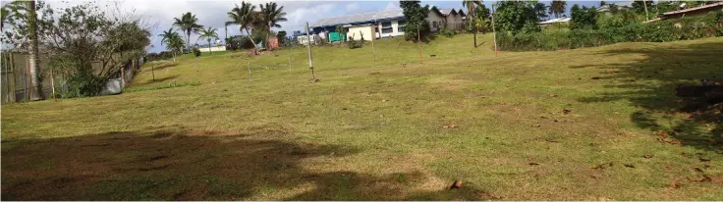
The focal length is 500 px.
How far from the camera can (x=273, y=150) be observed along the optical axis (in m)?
6.92

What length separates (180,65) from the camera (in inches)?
2018

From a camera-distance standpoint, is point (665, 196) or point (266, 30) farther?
point (266, 30)

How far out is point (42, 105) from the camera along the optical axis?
14.8 m

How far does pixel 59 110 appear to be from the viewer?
43.1 ft

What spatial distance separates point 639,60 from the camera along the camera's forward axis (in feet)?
61.9

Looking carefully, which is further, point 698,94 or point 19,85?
point 19,85

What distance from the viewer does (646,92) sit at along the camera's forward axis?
11.2 metres

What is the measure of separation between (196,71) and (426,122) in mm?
38576

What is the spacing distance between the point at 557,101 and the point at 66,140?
9507 mm

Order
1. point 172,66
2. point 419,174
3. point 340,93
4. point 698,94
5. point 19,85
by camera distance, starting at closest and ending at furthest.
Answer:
point 419,174
point 698,94
point 340,93
point 19,85
point 172,66

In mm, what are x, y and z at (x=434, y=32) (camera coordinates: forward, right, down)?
(56031, 8203, -7652)

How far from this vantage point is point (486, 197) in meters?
4.75

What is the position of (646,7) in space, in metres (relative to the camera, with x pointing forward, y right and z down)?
(50.28, 28.70, -9.44)

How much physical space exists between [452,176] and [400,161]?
2.99 feet

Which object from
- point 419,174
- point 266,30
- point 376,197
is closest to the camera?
point 376,197

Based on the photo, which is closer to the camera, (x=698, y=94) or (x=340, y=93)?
(x=698, y=94)

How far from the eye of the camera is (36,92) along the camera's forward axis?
19078mm

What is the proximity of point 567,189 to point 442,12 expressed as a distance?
60.6 metres

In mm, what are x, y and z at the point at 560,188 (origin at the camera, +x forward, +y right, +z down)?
(5008, 1993, 881)

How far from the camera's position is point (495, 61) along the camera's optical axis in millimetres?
24688

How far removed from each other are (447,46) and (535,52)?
13.7 meters

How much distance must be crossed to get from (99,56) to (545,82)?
73.6ft
